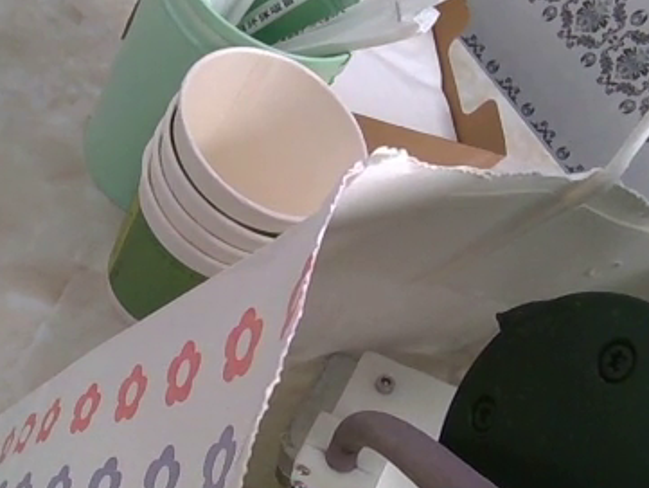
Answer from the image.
What's the distance to the spot at pixel column 220, row 447 from the camera position (inches)? Just the number.
Answer:
4.2
What distance separates the spot at pixel column 87, row 150 from the spot at pixel column 342, row 348 (inches)? Just the number.
Answer:
11.1
Estimate depth: the spot at pixel column 186, row 368. Report lengths in inches. Just the number.
Answer:
5.2
How much more remote from the camera is the spot at pixel column 130, row 195 than the spot at pixel column 342, row 348 (inches)? Just the number.
Answer:
8.3
